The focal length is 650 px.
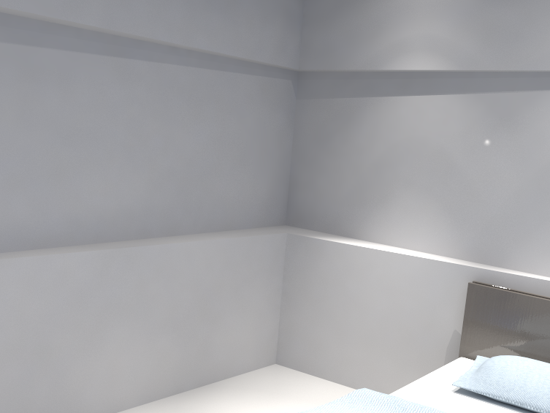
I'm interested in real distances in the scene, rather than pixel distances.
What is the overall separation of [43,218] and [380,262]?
200cm

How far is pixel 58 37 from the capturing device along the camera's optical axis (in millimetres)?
3052

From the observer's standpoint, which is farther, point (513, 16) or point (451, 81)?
point (451, 81)

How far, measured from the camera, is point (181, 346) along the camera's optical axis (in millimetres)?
3764

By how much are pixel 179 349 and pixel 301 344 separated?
93cm

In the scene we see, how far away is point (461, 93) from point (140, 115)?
1.87 meters

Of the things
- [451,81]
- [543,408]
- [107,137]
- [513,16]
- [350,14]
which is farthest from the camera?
[350,14]

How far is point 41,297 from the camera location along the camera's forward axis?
3.04 metres

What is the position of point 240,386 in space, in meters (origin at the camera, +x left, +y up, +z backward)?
(0.21, -1.10, -4.00)

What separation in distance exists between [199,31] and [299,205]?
59.9 inches

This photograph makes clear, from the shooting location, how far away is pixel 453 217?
391 centimetres

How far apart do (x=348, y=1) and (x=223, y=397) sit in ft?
8.47

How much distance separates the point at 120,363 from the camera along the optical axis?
11.3 ft

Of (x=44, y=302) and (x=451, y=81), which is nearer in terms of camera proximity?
(x=44, y=302)

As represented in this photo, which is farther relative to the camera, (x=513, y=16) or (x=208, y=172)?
(x=208, y=172)

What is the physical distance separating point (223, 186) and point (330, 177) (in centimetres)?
77

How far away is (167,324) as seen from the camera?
366cm

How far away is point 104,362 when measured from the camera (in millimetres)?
3369

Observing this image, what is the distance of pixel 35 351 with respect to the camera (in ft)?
10.0

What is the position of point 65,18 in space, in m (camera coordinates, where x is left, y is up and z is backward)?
(0.97, 0.87, -2.92)

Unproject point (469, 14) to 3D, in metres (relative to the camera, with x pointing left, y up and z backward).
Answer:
(-1.11, 1.09, -3.72)

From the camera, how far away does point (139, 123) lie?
352 cm

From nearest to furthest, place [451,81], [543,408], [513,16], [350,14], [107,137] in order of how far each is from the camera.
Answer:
1. [543,408]
2. [107,137]
3. [513,16]
4. [451,81]
5. [350,14]
